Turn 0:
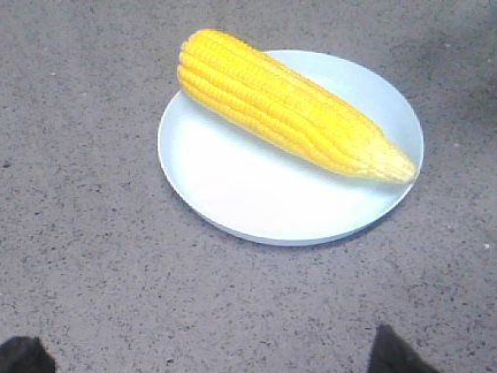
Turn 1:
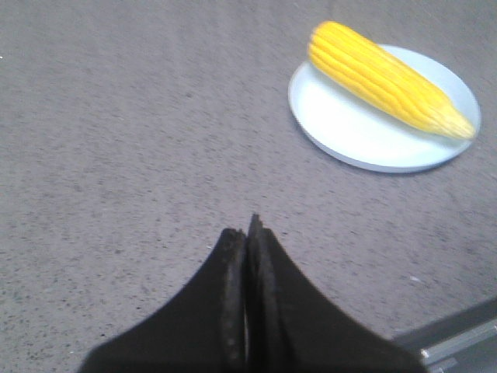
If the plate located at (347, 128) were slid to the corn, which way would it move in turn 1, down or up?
Up
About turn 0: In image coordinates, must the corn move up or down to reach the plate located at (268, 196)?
Down
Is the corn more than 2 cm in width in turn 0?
Yes
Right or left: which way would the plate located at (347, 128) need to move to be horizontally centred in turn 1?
Left
